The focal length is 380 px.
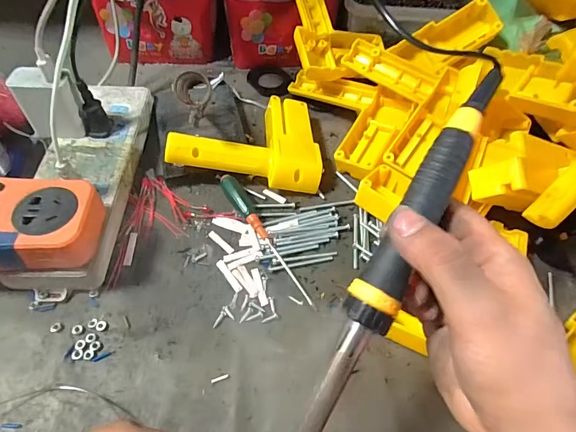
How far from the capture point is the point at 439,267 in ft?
0.496

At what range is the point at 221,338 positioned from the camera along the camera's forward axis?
11.35 inches

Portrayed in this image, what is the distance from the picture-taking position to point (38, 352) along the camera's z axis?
0.898ft

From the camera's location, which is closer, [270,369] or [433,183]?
[433,183]

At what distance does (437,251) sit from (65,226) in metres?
0.236

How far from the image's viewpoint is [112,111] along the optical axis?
1.280 feet

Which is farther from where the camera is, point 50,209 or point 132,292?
point 132,292

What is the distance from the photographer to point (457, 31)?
0.426 metres

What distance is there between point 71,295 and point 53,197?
0.268 ft

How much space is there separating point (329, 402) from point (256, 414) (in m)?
0.111

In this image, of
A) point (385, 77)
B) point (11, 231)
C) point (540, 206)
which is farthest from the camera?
point (385, 77)

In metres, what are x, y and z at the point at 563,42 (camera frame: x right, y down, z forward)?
(0.246, -0.155, 0.340)

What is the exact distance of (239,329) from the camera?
29.2 centimetres

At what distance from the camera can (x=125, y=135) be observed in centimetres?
36.9

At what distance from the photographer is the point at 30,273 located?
0.276 metres

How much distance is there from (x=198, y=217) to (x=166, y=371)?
0.137m

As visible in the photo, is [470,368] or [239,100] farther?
[239,100]

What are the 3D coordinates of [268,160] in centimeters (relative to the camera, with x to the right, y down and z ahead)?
(-1.8, -5.3, 36.4)

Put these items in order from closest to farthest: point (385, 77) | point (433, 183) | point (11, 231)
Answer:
1. point (433, 183)
2. point (11, 231)
3. point (385, 77)

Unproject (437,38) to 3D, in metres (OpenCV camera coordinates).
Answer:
(0.166, -0.198, 0.423)

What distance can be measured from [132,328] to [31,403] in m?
0.074

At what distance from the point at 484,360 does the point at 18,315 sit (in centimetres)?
31.3

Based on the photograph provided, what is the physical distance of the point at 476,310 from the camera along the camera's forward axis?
14.5 cm
